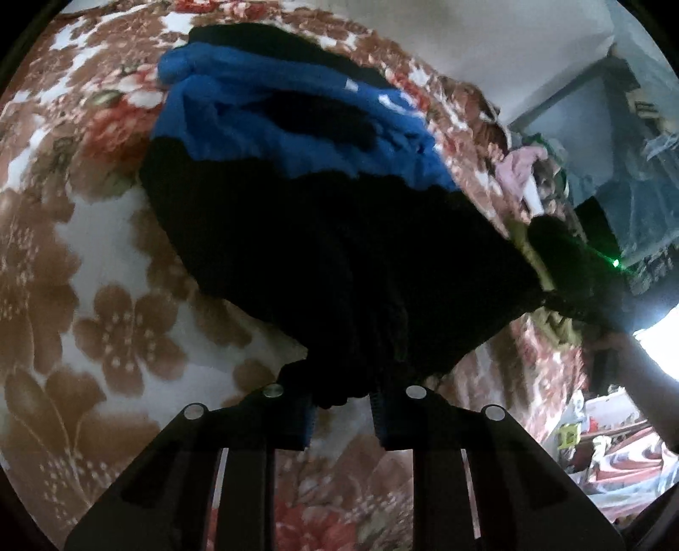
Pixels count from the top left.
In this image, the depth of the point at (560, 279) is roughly 45.9 cm.
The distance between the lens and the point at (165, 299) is 16.2 cm.
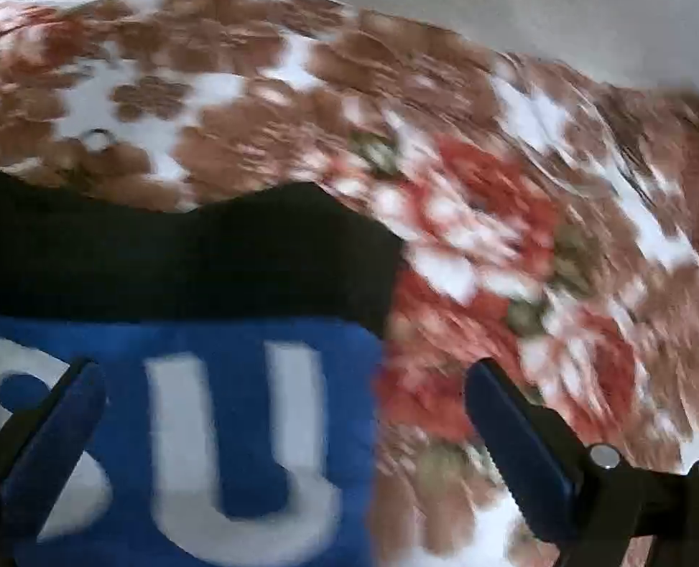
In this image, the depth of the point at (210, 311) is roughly 21.9 cm.
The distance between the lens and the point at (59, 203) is 23.0 cm.
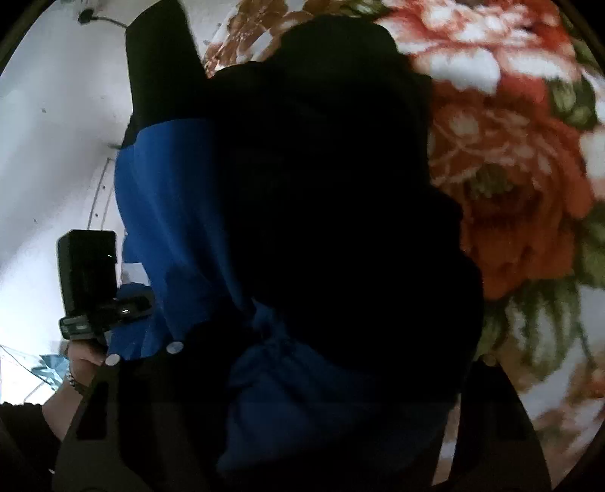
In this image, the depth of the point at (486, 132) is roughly 8.3 cm.
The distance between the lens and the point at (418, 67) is 10.8 cm.
